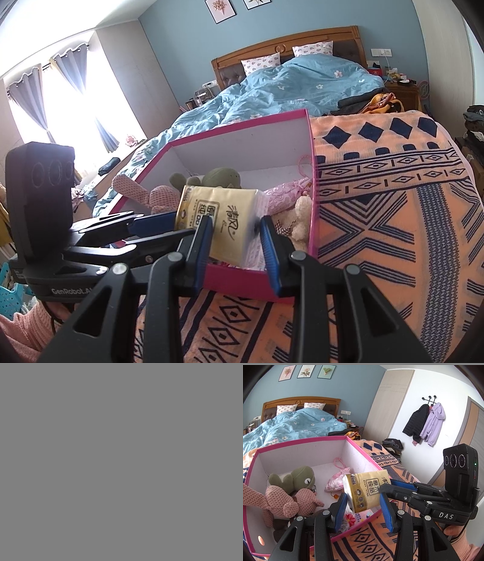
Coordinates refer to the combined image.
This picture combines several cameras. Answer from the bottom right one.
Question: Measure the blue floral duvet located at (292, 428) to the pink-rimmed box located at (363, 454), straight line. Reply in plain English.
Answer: The estimated distance from the pink-rimmed box located at (363, 454) to the blue floral duvet located at (292, 428) is 905 mm.

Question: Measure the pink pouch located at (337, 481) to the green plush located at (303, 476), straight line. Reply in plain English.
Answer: The estimated distance from the green plush located at (303, 476) to the pink pouch located at (337, 481) is 85 mm.

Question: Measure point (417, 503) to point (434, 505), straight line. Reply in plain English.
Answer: The estimated distance from point (434, 505) to point (417, 503) is 23 mm.

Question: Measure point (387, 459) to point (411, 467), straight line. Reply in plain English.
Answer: The estimated distance from point (411, 467) to point (387, 459) is 1216 mm.

